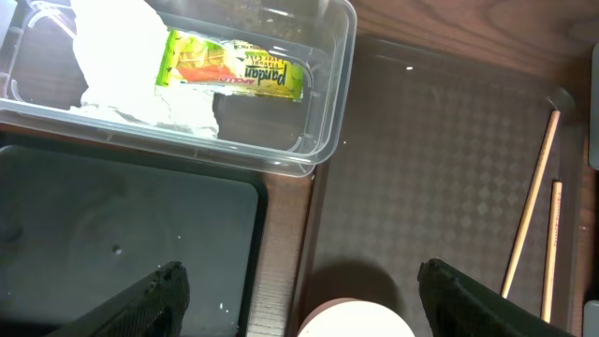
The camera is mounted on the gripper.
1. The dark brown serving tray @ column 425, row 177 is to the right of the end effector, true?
yes
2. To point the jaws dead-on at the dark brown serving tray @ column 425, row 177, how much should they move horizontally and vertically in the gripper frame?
136 mm right; 83 mm down
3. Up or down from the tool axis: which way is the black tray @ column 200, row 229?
down
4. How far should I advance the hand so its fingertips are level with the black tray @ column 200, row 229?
about 173 mm
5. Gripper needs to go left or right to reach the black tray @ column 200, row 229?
left
